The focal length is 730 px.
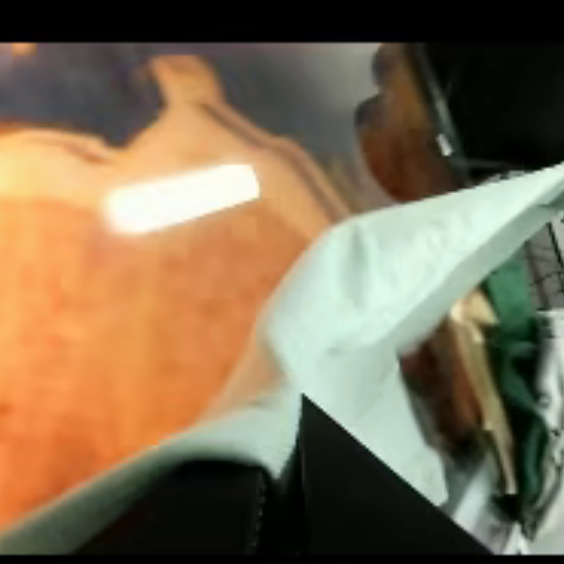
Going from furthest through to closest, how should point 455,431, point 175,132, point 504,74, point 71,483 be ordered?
point 504,74, point 455,431, point 175,132, point 71,483

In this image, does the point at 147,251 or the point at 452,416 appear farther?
the point at 452,416

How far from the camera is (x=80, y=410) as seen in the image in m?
0.439

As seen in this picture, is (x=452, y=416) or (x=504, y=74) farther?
(x=504, y=74)

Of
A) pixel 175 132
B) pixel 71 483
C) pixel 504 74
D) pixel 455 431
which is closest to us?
pixel 71 483

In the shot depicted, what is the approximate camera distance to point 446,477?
85.8 centimetres

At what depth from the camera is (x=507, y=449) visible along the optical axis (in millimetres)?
992

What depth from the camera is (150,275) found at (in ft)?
1.703

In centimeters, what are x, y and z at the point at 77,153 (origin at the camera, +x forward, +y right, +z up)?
(49.3, -13.6, 8.6)

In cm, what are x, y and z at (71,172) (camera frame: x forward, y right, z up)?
(48.4, -13.8, 7.2)

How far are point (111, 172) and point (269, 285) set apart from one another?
0.182m

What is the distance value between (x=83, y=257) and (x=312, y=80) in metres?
0.467

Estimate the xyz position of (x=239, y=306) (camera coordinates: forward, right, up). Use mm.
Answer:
(594, -35, -20)

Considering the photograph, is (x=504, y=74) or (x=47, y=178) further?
(x=504, y=74)

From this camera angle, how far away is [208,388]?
1.763ft

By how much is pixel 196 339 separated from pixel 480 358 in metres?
0.552

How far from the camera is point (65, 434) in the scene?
427 mm

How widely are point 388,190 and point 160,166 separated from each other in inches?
16.94

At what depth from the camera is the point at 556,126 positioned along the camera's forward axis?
1758 mm

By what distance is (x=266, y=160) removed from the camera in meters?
0.692

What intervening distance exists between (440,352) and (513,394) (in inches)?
4.94

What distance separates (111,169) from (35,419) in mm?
189

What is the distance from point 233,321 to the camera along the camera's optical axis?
582 millimetres
